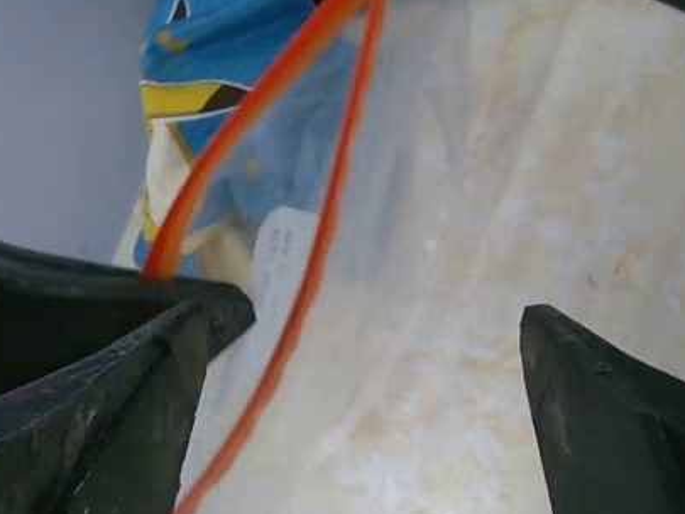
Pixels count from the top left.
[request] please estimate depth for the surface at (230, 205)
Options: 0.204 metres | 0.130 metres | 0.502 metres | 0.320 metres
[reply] 0.502 metres
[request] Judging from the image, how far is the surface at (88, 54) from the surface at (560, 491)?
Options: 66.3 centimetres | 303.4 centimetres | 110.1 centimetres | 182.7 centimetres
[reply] 66.3 centimetres
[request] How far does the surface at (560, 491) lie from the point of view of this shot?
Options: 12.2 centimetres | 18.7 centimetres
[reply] 12.2 centimetres
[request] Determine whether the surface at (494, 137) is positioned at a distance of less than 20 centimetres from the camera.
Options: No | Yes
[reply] No
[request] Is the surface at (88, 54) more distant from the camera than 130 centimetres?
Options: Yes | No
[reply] No
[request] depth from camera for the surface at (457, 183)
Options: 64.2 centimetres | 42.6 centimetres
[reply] 42.6 centimetres
